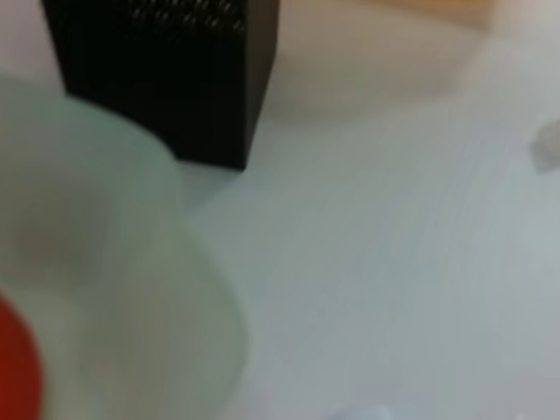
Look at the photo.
Prompt: Quick sanity check: point (x=462, y=253) more than 0.2m out from the camera?
Response: Yes

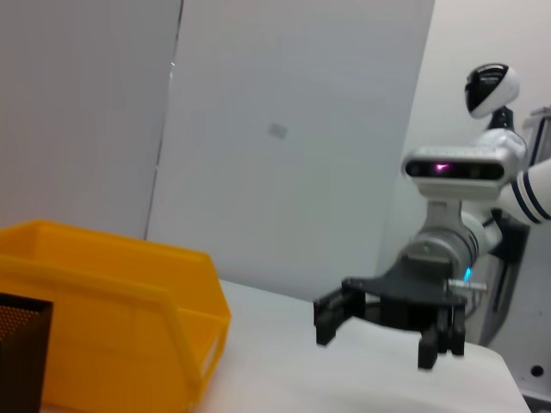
Prompt: Quick sanity check: point (x=101, y=63) more than 0.5m out from the camera?
Response: Yes

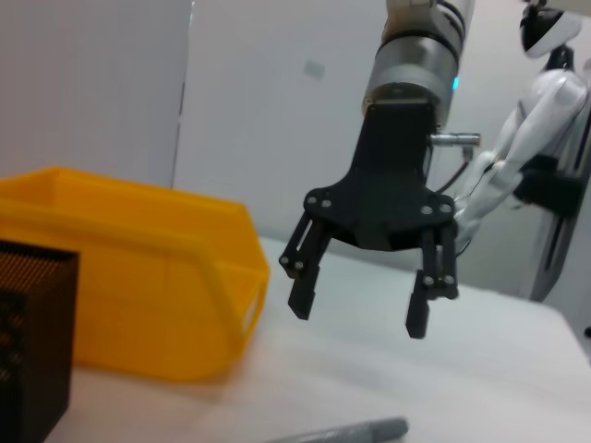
Prompt: Quick sanity check: point (x=554, y=226) more than 1m out from the camera?
Response: Yes

